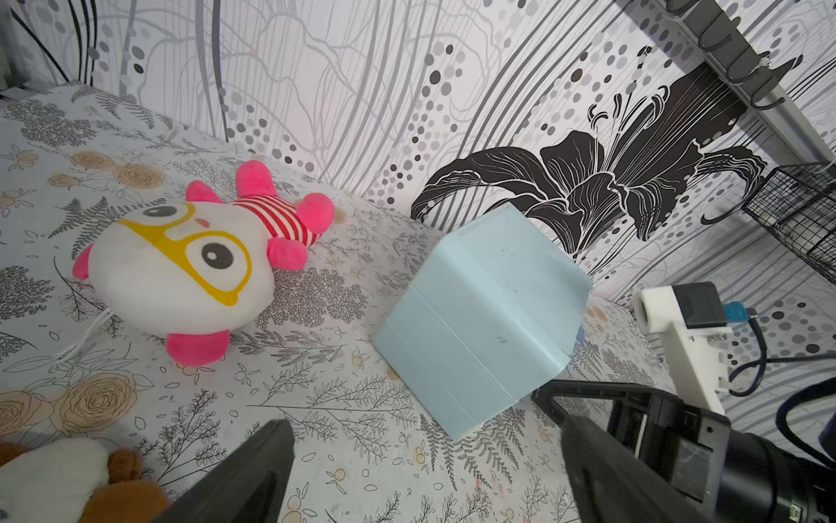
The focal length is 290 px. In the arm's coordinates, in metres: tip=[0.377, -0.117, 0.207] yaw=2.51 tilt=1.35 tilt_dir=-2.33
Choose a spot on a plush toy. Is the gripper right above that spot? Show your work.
Plush toy: at (178, 266)
Where the gripper would land: below the image
Error right in the image ≈ -0.136 m
Error up in the image ≈ 0.121 m
Image right, in the arm's axes = (cos(yaw), sin(yaw)) = (cos(2.51), sin(2.51)) = (-0.807, 0.590)
Image up, in the arm's axes = (-sin(yaw), cos(yaw)) = (-0.590, -0.807)
Move = error right · image right + error up · image up = -0.136 · (-0.807, 0.590) + 0.121 · (-0.590, -0.807) = (0.038, -0.178) m
Target = tip + move = (0.377, -0.117) + (0.038, -0.178) = (0.415, -0.295) m
Distance to move = √(0.038² + (-0.178)²) = 0.182 m
Lined up (within 0.02 m)? 0.182 ≥ 0.02, so no
